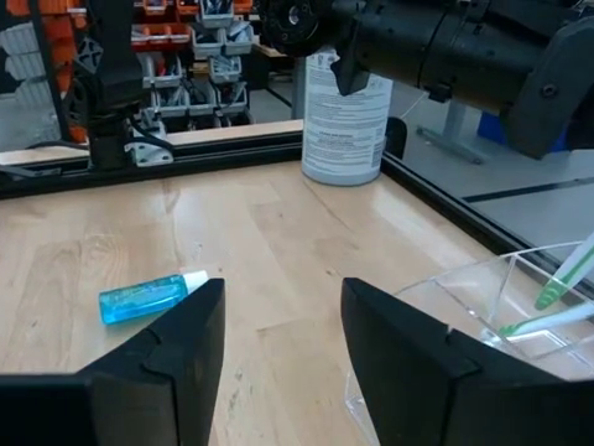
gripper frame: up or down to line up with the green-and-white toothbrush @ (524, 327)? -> down
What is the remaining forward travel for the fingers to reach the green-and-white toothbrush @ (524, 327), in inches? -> ~6.2 in
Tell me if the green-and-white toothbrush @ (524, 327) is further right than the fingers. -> yes
